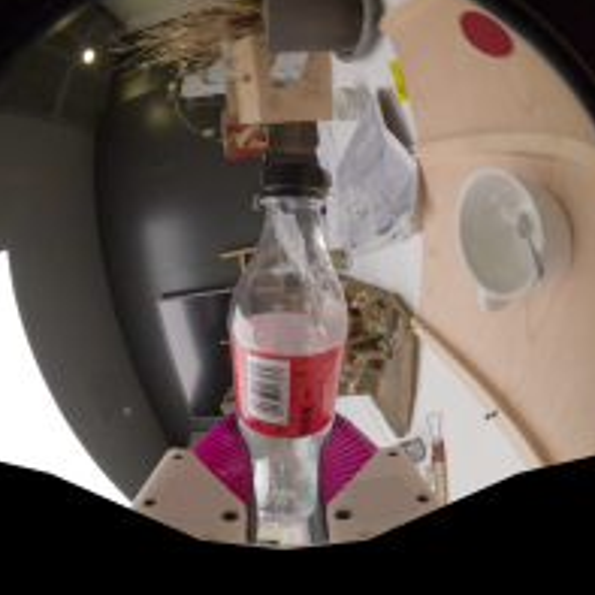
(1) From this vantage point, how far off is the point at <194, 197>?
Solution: Roughly 85 inches
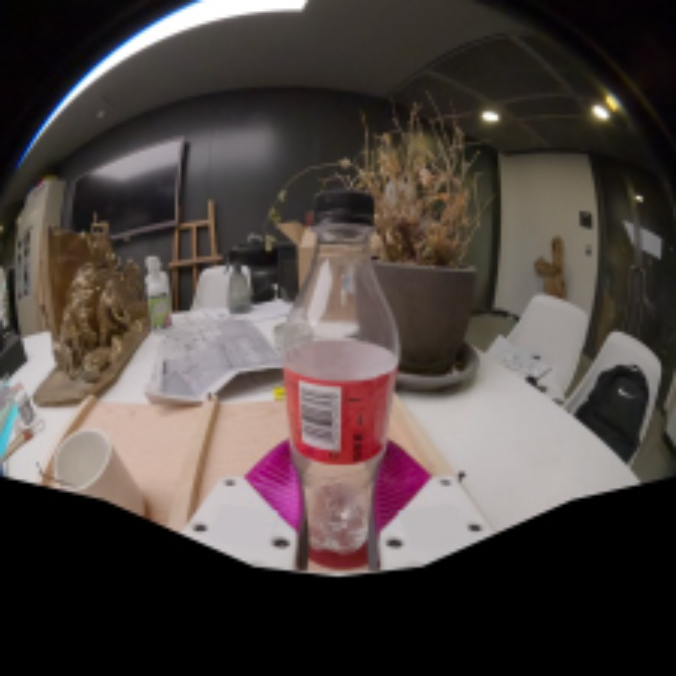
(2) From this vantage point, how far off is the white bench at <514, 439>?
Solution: Roughly 11 inches
